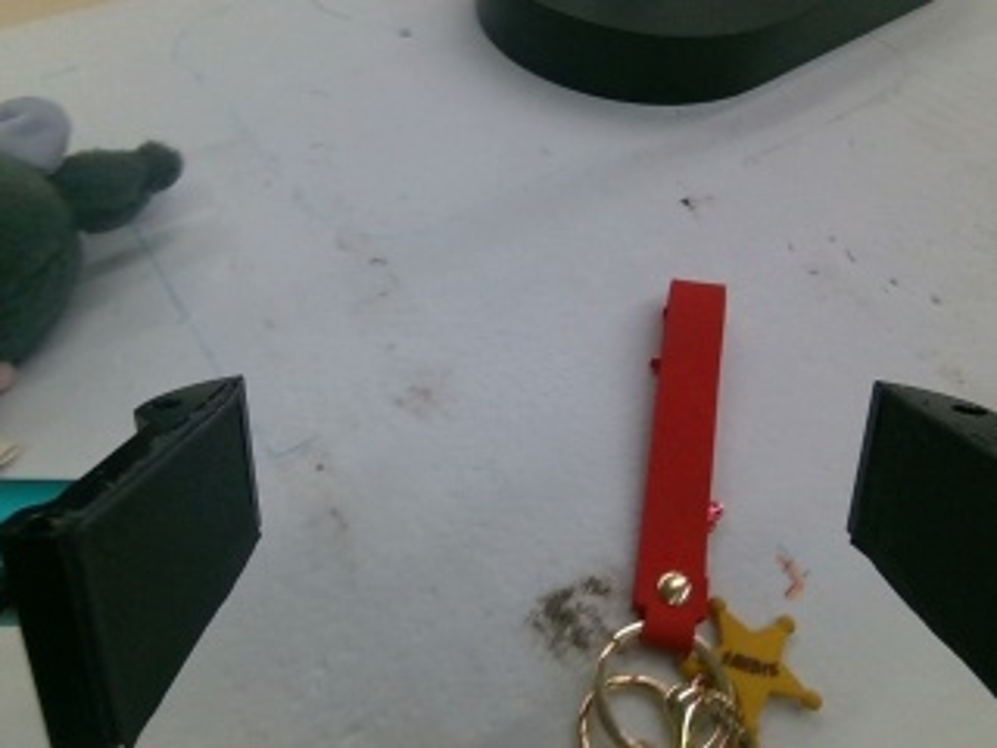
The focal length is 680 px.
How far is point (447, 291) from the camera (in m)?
0.217
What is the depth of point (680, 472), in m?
0.176
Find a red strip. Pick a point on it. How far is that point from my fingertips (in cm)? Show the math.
Where the fingertips would meet: at (544, 418), depth ≈ 11.4 cm
Red strip: at (677, 512), depth ≈ 17.0 cm
Forward = object depth − fingertip depth = 17.0 − 11.4 = 5.6 cm
Right of the fingertips ≈ 3.8 cm
Down from the fingertips ≈ 2.7 cm
Distance = √(forward² + right² + down²) = √(5.6² + 3.8² + 2.7²) = 7.3 cm
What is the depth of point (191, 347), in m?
0.200
